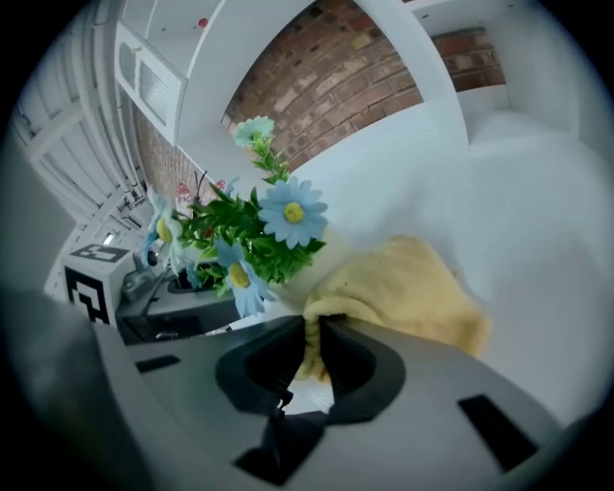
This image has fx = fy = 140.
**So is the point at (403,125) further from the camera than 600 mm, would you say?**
no

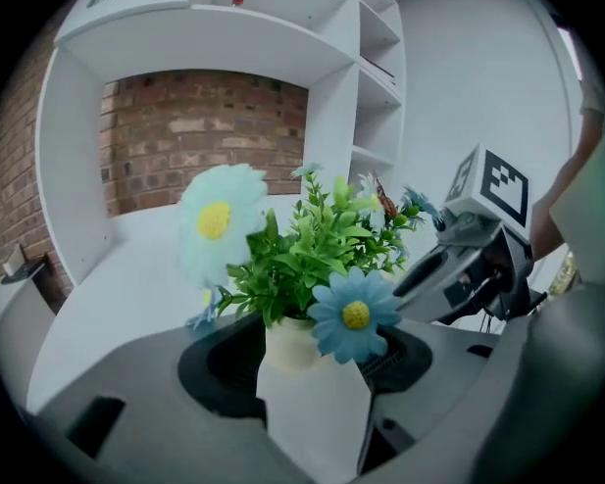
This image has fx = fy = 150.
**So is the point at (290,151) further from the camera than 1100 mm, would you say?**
no

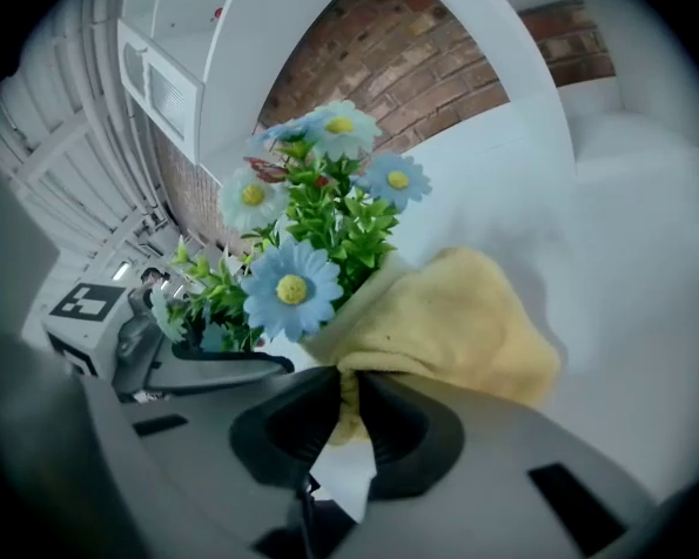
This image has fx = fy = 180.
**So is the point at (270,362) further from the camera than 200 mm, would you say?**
no

